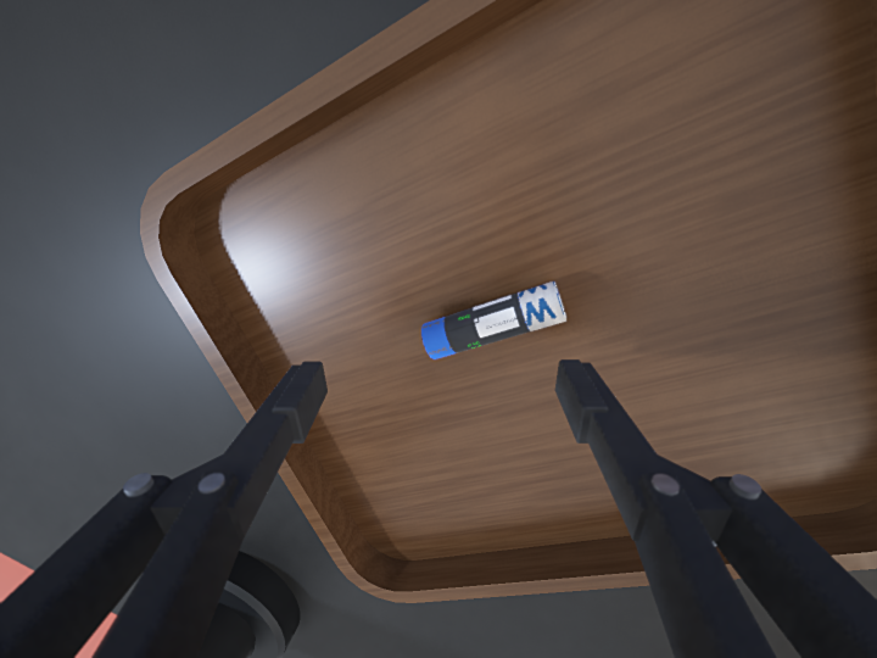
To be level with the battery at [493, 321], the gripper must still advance 1.6 centimetres.
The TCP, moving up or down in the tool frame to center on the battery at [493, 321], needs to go 1.2 centimetres up.
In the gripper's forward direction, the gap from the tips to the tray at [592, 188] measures 2.8 centimetres.
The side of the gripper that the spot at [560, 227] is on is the right.
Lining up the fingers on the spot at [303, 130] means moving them 4.6 centimetres to the left and 7.0 centimetres up.
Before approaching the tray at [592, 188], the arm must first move 4.8 centimetres to the right and 5.3 centimetres up.
